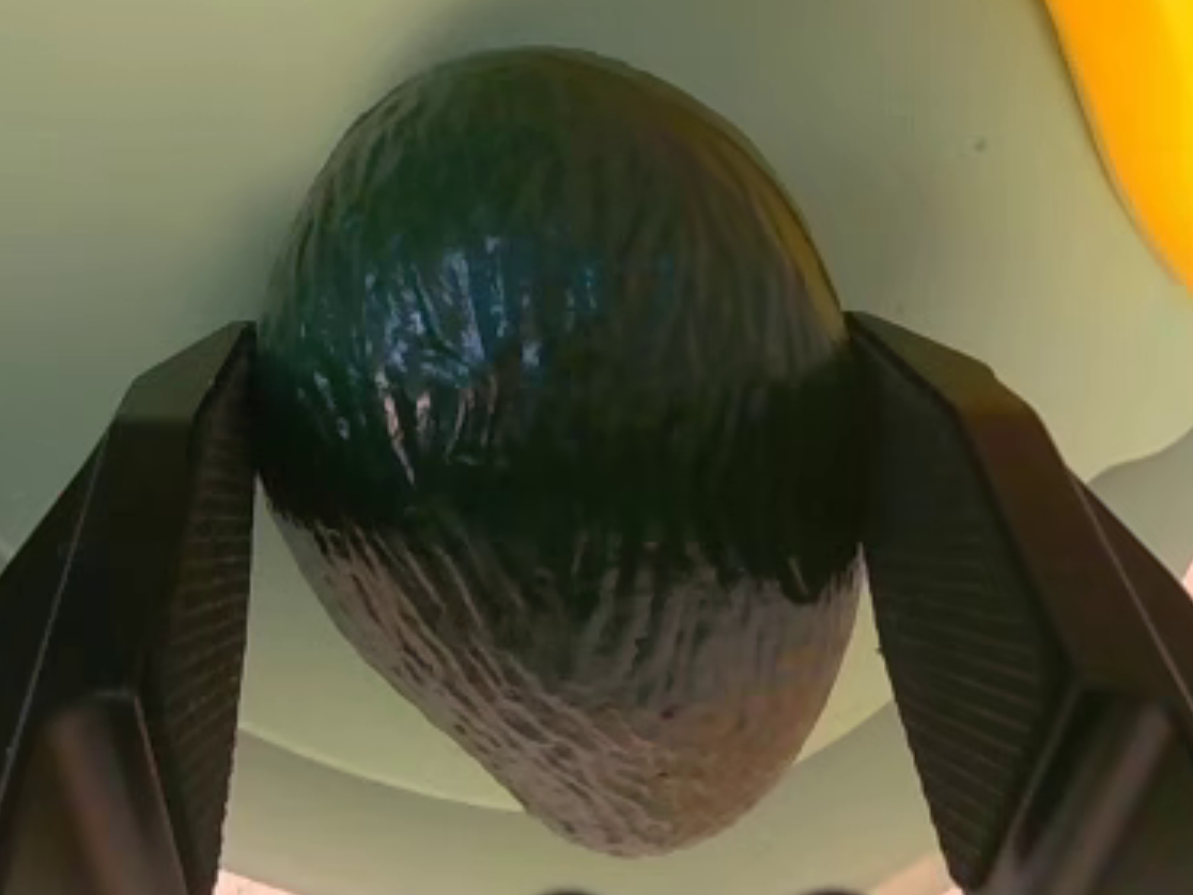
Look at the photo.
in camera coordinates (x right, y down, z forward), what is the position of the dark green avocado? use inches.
(0.3, 0.5, 4.2)

